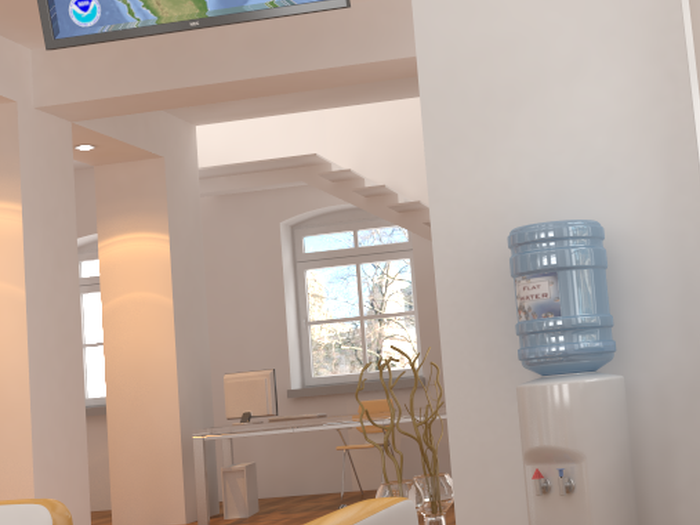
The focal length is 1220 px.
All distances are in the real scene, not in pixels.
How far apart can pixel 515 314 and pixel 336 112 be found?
7310mm

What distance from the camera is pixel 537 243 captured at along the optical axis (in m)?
4.53

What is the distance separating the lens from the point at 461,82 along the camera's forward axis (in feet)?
16.7

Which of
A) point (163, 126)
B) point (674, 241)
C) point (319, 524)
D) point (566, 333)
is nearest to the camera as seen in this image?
point (319, 524)

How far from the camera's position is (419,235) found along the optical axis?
11.7 meters

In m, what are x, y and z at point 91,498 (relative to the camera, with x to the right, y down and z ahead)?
(-2.50, 2.30, 12.41)

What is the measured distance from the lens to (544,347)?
4487 mm

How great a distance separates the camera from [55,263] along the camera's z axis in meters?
8.52

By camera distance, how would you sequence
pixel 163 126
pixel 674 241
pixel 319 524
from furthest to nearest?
pixel 163 126 > pixel 674 241 > pixel 319 524

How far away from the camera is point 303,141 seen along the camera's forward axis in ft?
39.7

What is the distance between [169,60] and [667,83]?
4.19 metres

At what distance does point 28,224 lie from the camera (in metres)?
8.23

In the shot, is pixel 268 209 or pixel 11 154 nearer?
pixel 11 154

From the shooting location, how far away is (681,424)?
474 centimetres

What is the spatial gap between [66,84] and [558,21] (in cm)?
435

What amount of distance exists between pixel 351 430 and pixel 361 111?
307 cm

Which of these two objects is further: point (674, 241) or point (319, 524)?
point (674, 241)

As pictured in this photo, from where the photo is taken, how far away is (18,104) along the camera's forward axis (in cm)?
827

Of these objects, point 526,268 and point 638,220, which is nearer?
point 526,268

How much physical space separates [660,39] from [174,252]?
6.19m

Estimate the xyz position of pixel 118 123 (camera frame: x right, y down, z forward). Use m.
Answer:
(-1.76, -1.07, 9.62)

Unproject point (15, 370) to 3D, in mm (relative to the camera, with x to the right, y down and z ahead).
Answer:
(-2105, 685, 8094)

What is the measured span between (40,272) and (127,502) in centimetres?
268
